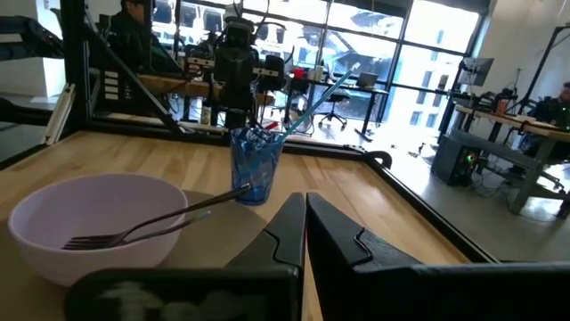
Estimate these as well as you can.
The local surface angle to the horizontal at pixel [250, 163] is 83°.
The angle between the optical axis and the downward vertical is 70°.
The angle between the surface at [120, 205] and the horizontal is 62°.
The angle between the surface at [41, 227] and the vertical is 20°.
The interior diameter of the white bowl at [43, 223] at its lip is 0.14m.
